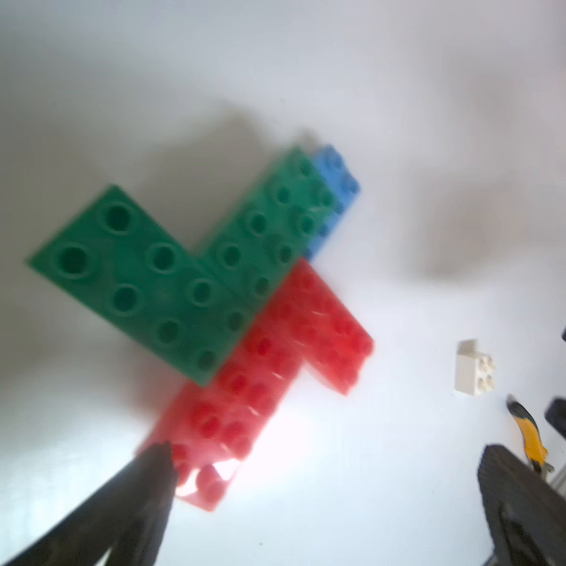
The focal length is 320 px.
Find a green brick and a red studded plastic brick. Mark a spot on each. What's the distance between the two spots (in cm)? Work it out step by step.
Green brick: pixel (113, 258), depth ≈ 9.4 cm
Red studded plastic brick: pixel (305, 313), depth ≈ 14.1 cm
Difference across the image ≈ 5.8 cm
Depth difference = 14.1 - 9.4 = 4.7 cm
Straight-line distance = √(difference across the image² + depth difference²) = √(5.8² + 4.7²) = 7.5 cm
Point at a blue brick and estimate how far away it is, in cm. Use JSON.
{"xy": [343, 183], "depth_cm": 17.0}
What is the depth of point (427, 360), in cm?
26.1
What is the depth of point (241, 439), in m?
0.12
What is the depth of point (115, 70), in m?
0.12
